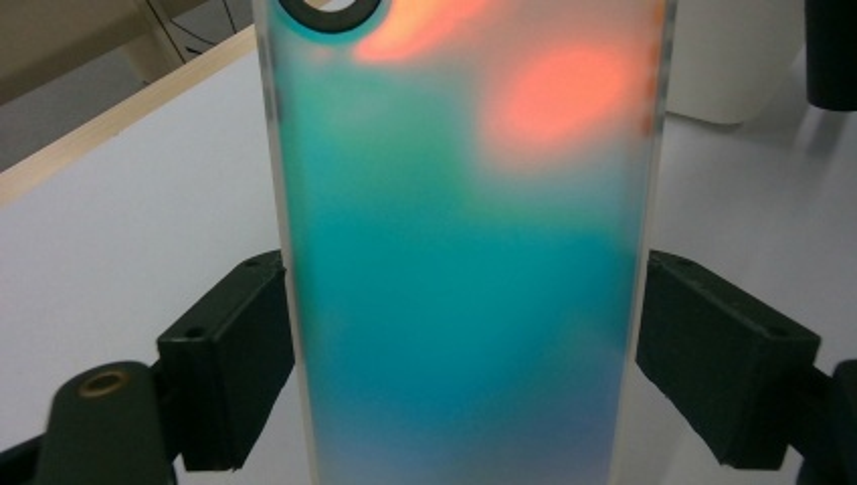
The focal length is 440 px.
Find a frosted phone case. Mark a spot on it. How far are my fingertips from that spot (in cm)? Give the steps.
Where the fingertips would meet: pixel (465, 271), depth ≈ 11.4 cm
Frosted phone case: pixel (465, 110), depth ≈ 8.2 cm
Ahead = object depth - fingertip depth = 8.2 - 11.4 = -3.2 cm
Right of the fingertips ≈ -0.3 cm
Down from the fingertips ≈ -3.2 cm
Straight-line distance = √(ahead² + right² + down²) = √((-3.2)² + (-0.3)² + (-3.2)²) = 4.5 cm
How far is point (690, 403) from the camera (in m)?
0.08
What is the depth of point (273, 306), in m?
0.08
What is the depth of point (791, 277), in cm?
18.6
